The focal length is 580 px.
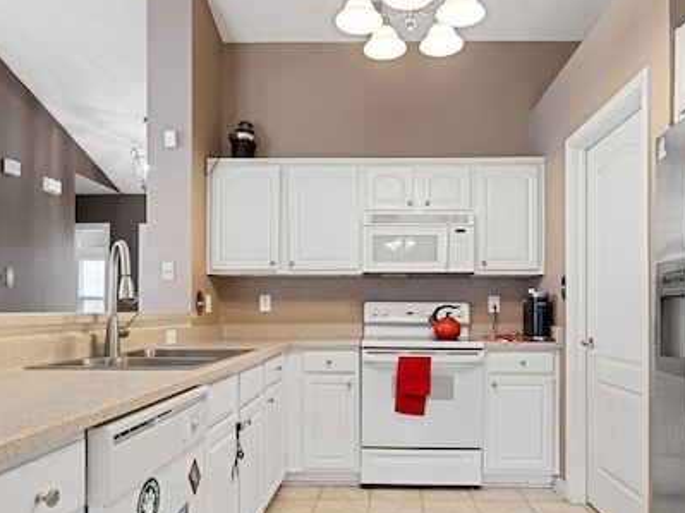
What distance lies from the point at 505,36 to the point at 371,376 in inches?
101

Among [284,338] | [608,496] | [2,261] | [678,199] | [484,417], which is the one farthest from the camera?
[2,261]

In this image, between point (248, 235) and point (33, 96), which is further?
point (33, 96)

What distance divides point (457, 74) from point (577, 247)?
1.71 meters

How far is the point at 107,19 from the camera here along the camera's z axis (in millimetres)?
4239

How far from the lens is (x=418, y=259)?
3.78 m

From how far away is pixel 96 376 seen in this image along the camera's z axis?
5.60ft

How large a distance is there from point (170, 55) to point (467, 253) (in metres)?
2.17

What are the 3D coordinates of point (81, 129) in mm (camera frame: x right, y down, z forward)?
(-2811, -1359, 6591)

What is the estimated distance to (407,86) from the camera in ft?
13.9

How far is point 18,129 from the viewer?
5.48 meters

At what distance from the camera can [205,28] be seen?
3854 mm

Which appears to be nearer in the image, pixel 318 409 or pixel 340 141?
pixel 318 409

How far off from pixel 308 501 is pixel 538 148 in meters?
2.70

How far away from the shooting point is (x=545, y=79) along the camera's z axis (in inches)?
163

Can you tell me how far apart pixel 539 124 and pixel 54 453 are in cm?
360

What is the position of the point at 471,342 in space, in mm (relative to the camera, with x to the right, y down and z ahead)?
(768, 512, 3380)

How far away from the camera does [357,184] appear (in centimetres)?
385

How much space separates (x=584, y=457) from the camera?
306 centimetres

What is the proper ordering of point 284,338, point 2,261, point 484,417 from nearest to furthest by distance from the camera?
point 484,417, point 284,338, point 2,261

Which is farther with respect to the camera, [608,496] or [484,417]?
[484,417]

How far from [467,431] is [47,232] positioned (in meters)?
4.84

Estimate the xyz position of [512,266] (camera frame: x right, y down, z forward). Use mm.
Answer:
(1112, 69, 3728)
